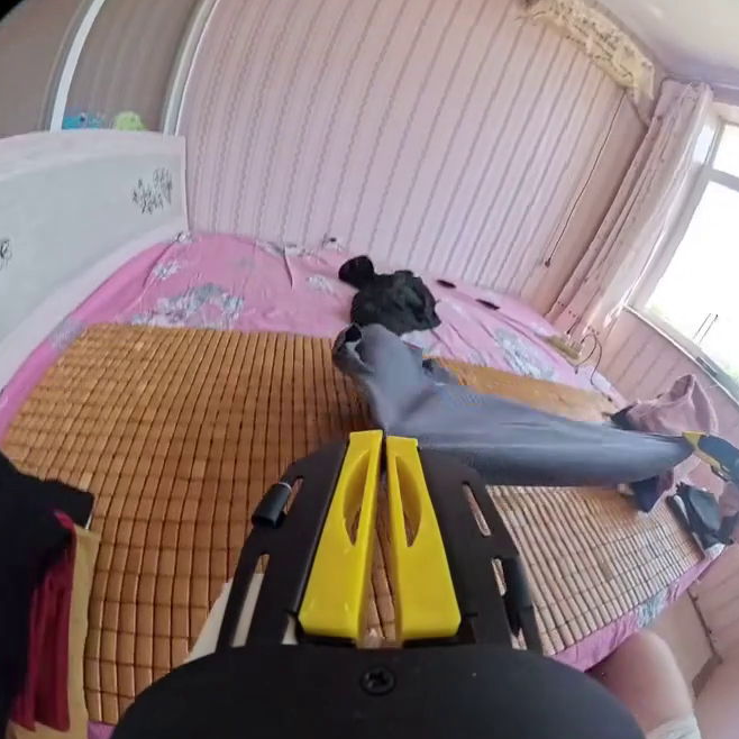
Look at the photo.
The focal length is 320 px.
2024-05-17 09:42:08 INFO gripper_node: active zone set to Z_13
Q: How far is pixel (175,517) from me, looking through this camera?
A: It's about 33.5 cm away.
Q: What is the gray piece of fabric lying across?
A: The brown tiled mat
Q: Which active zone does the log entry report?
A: Z_13
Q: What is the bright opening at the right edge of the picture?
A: A window
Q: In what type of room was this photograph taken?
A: A bedroom
Q: distance camera the bed at (218,281)
A: 100.4 cm, roughly.
